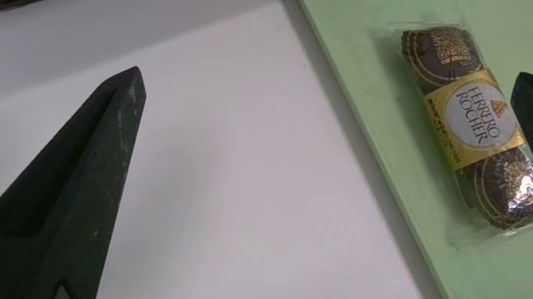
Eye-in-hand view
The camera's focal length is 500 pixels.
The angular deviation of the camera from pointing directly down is 14°.
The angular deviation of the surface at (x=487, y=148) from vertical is 63°.
